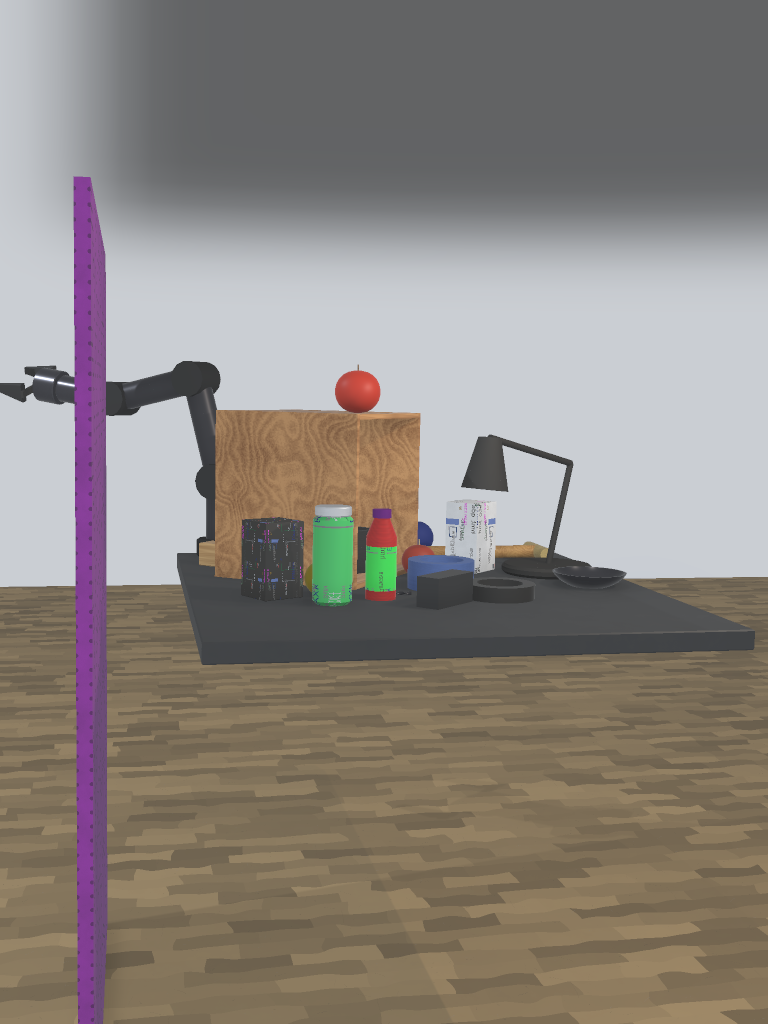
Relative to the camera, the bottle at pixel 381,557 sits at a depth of 1.85 meters.
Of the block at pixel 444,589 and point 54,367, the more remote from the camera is point 54,367.
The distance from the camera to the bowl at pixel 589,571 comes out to 2.10 meters.
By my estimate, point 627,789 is 3.31 meters from the camera.
